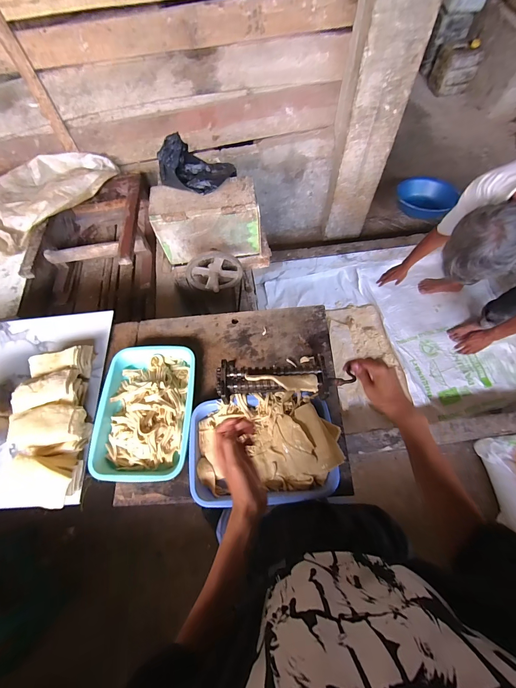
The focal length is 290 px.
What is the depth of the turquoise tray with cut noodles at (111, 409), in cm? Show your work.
Edge pixels: (142, 346), (142, 482)
Physical size ≈ 33.0 cm
Size in the image = 482 - 346 = 136 px
Distance = focal length · physical size / size in the image = 290 · 33.0 / 136 = 70.4 cm
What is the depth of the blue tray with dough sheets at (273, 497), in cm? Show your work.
Edge pixels: (188, 468), (339, 468)
Physical size ≈ 32.6 cm
Size in the image = 339 - 188 = 151 px
Distance = focal length · physical size / size in the image = 290 · 32.6 / 151 = 62.6 cm
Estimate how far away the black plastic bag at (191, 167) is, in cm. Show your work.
Edge pixels: (167, 136), (236, 176)
Physical size ≈ 25.4 cm
Size in the image = √((236 - 167)² + (176 - 136)²) = 80 px
Distance = focal length · physical size / size in the image = 290 · 25.4 / 80 = 92.1 cm
